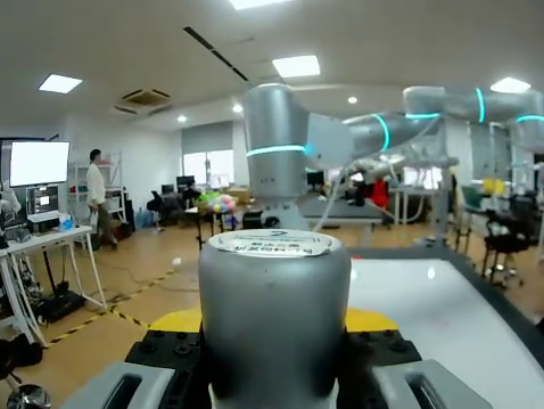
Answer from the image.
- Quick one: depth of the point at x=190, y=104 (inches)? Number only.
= 166.9
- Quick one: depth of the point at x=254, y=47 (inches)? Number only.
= 96.9
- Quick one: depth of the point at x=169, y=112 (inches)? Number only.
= 173.7
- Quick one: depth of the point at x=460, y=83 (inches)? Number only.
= 108.2
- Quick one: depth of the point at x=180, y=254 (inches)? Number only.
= 126.0
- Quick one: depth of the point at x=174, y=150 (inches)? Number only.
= 222.2
